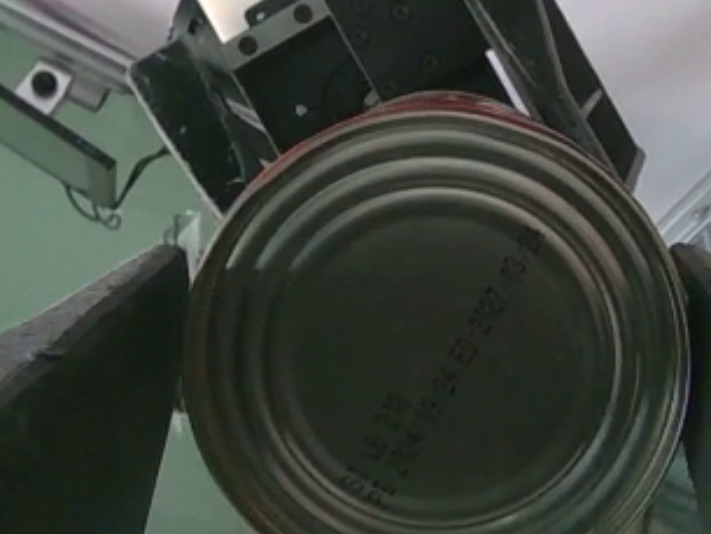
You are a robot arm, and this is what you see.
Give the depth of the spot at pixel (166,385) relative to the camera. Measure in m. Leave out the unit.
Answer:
0.139
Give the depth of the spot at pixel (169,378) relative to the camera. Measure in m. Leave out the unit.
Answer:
0.140
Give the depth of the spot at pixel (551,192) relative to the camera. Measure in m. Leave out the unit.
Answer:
0.120
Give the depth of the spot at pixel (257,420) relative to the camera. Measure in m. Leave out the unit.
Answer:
0.133
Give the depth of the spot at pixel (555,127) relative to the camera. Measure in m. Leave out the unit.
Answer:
0.217
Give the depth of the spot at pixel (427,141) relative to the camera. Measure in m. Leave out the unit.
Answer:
0.120
